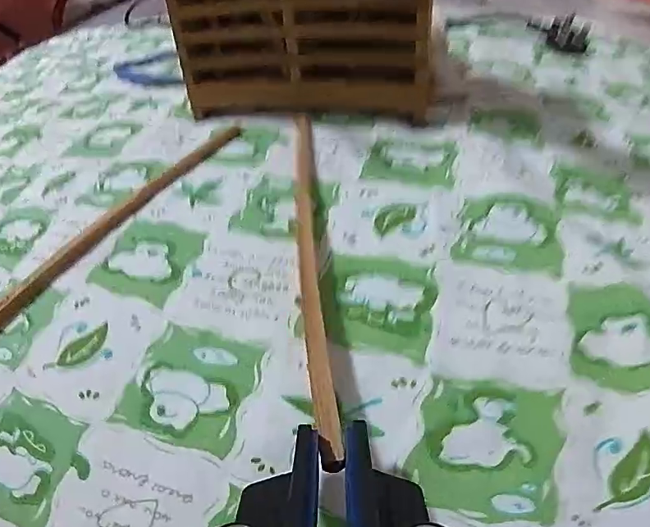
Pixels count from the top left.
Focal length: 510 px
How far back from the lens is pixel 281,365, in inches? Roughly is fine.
Approx. 6 inches
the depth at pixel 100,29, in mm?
Approx. 565 millimeters
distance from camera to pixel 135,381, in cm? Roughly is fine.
Approx. 16 centimeters
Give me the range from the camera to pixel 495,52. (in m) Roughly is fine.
Approx. 0.35 meters
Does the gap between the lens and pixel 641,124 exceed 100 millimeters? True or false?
True
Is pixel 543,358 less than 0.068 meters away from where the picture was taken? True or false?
False
